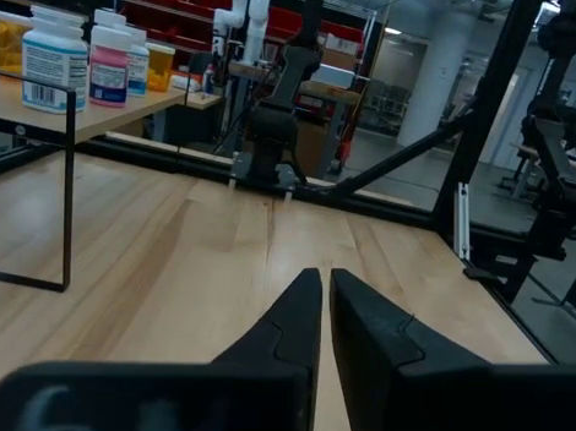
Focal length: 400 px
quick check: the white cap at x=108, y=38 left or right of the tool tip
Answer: left
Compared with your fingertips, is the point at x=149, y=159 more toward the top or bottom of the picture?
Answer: top
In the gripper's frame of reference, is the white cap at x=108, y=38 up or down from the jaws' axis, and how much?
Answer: up: 3.8 inches
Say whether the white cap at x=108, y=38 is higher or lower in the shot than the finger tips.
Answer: higher
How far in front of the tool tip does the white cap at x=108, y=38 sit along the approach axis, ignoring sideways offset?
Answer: 14.1 inches
